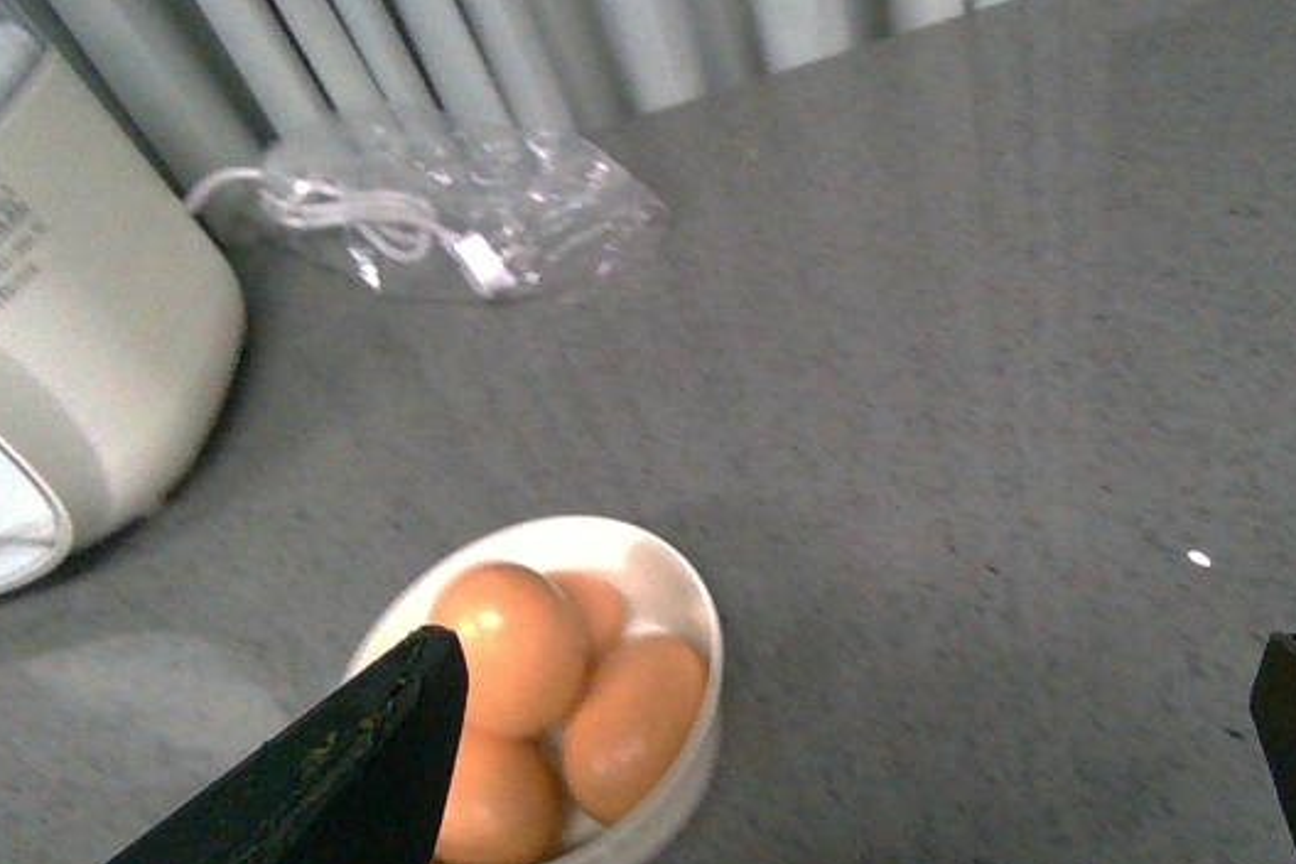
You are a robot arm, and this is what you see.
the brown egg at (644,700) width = 3.2 centimetres
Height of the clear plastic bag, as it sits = 5.2 centimetres
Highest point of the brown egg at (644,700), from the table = 4.3 centimetres
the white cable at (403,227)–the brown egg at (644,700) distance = 35.7 centimetres
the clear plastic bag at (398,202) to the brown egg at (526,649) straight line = 35.7 centimetres
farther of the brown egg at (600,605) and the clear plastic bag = the clear plastic bag
